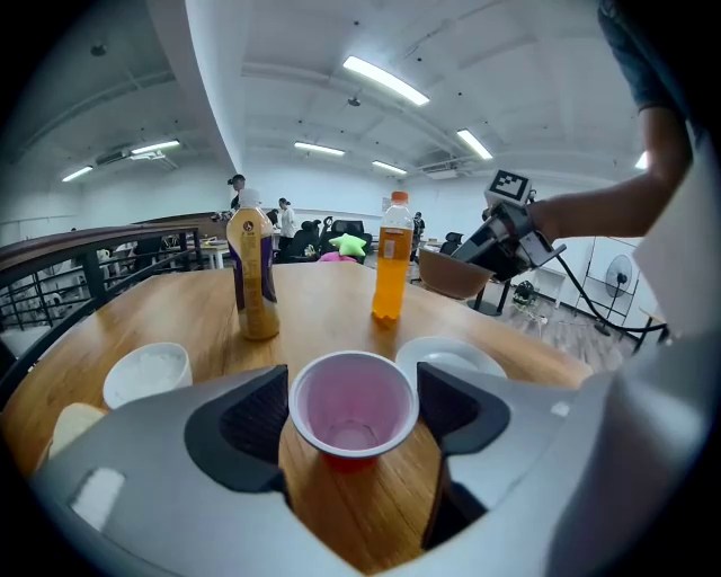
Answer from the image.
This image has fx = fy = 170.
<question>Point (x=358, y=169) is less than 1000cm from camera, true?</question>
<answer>Yes</answer>
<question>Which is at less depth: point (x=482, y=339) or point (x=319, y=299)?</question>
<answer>Point (x=482, y=339)</answer>
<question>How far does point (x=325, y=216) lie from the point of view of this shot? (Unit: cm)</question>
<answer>Approximately 592.1cm</answer>
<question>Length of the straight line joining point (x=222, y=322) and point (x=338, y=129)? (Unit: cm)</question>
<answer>Approximately 541.4cm</answer>
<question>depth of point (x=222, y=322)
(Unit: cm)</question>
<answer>Approximately 27.6cm</answer>
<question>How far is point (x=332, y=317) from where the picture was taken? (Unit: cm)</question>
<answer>Approximately 34.0cm</answer>
